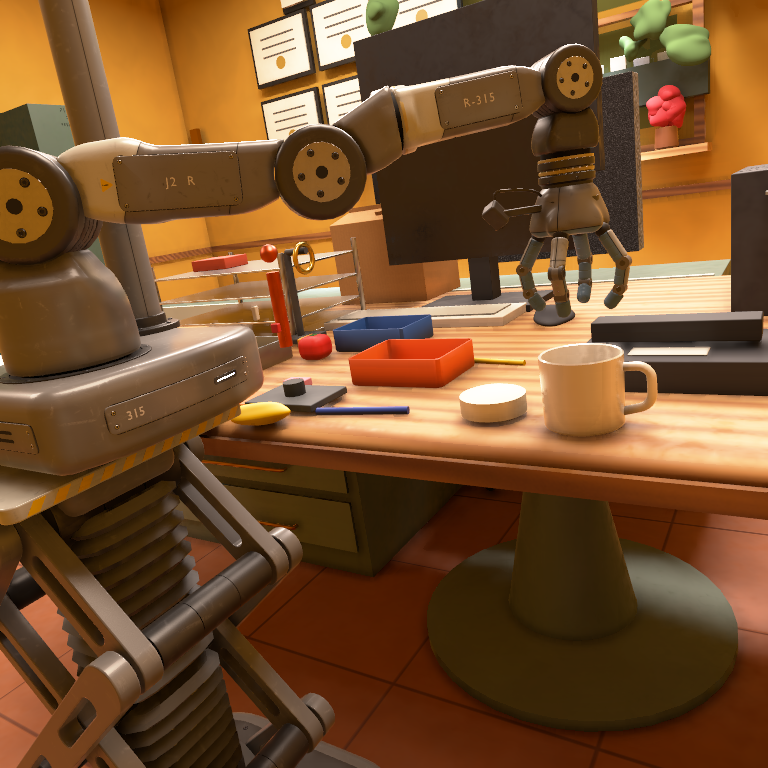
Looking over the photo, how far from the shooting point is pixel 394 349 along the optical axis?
1225 millimetres

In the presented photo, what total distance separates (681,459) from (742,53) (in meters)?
3.53

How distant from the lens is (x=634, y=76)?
2.01 meters

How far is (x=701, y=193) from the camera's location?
360.1 centimetres

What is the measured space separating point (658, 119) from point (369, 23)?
1.80 m

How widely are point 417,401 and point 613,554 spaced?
0.75m

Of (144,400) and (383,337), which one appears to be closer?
(144,400)

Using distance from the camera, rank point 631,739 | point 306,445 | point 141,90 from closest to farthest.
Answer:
point 306,445
point 631,739
point 141,90

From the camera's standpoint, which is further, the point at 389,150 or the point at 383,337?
the point at 383,337

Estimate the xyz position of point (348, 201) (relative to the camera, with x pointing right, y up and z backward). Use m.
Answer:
(-0.035, 0.178, -0.629)

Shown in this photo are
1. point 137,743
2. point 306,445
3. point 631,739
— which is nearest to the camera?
point 137,743

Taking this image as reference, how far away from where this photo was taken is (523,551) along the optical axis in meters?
1.50

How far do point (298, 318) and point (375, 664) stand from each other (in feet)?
2.78

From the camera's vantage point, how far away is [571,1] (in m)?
1.42

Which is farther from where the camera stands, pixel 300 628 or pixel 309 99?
pixel 309 99

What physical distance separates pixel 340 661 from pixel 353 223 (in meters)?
1.25

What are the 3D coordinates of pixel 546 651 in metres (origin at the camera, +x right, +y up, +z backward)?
(0.360, -0.592, -1.425)

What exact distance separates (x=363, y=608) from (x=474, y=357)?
2.895 feet

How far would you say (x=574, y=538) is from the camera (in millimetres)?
1419

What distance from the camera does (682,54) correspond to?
3164mm

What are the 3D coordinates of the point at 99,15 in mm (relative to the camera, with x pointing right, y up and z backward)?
(-2085, 2701, -4718)

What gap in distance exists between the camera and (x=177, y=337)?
0.73 meters

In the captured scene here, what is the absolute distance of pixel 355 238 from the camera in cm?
181.4
